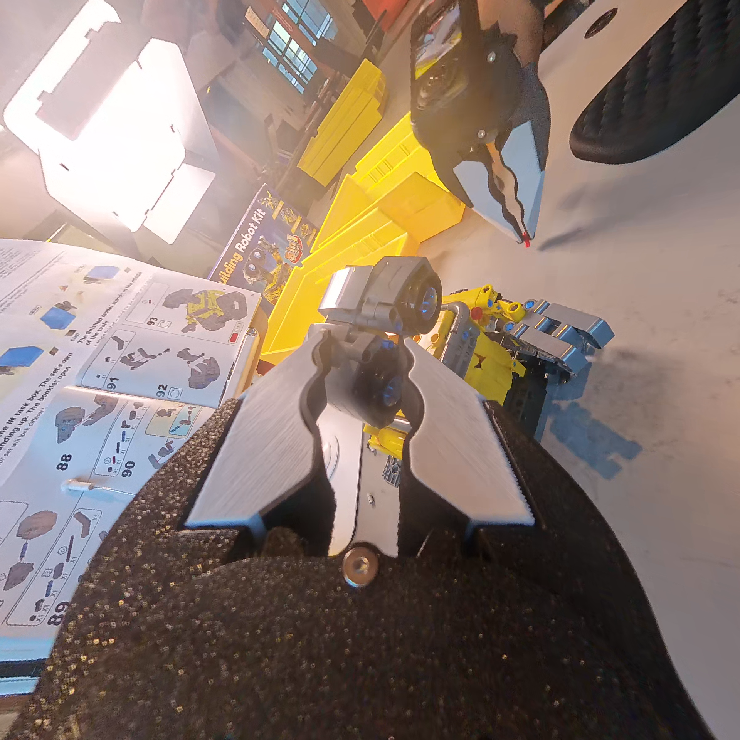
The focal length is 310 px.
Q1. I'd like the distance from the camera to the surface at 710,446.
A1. 16.6 cm

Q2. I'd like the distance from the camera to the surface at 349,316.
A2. 15.2 cm

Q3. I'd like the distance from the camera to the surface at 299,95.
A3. 420.8 cm

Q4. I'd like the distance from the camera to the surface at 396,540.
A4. 28.8 cm

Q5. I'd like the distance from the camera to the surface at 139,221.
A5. 61.9 cm

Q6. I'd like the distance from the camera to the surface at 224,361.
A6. 34.2 cm

